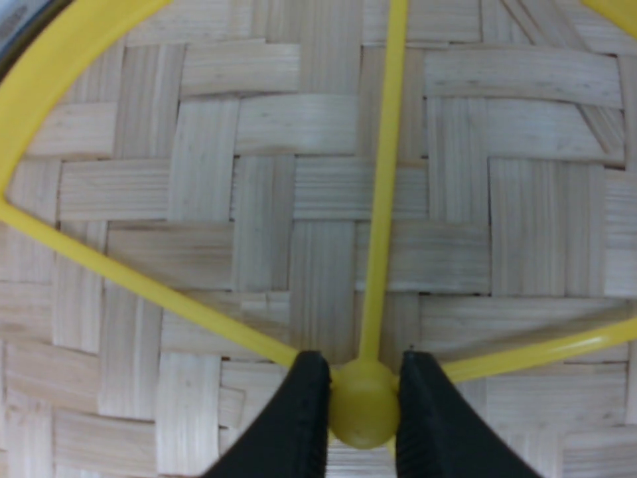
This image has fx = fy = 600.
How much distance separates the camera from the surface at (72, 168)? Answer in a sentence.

Measured from the camera, the surface at (72, 168) is 14.8 cm away.

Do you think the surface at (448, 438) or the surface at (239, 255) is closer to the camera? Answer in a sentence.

Checking the surface at (448, 438) against the surface at (239, 255), the one with less depth is the surface at (448, 438).

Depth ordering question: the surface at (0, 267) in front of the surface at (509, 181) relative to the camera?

no

